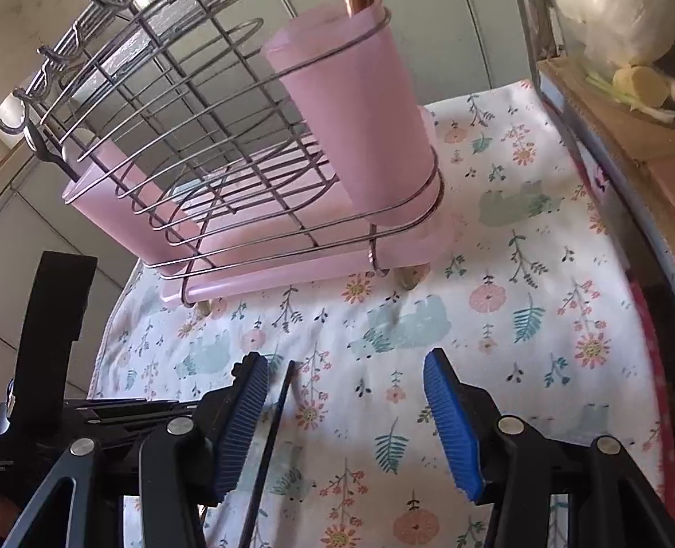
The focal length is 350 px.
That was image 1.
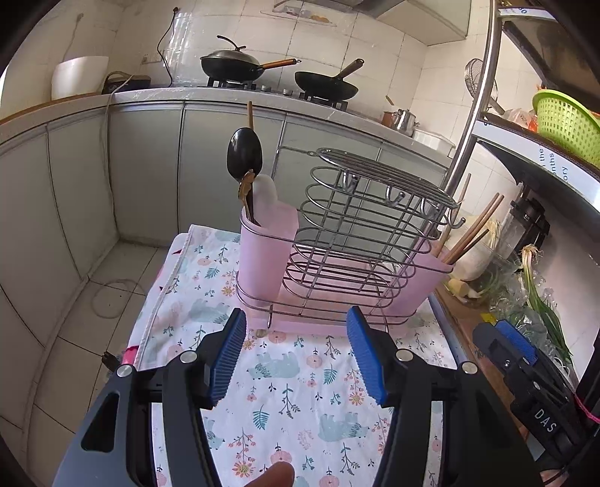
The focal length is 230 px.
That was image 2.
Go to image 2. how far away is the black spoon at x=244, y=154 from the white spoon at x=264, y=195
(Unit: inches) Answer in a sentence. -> I get 2.0 inches.
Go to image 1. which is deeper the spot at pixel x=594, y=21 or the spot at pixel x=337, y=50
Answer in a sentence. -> I'd go with the spot at pixel x=594, y=21.
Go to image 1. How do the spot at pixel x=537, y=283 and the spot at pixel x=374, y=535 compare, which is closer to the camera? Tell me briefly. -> The spot at pixel x=374, y=535, it seems.
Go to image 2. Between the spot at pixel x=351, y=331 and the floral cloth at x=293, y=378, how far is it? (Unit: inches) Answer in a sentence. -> The distance is about 7.4 inches.
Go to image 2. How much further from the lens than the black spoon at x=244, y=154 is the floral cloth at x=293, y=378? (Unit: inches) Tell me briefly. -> Close to 2.7 inches.
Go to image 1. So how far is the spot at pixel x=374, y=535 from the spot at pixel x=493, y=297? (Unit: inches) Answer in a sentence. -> The distance is about 6.1 inches.
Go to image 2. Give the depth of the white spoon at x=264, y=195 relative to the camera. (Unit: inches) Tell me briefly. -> About 9.0 inches from the camera.
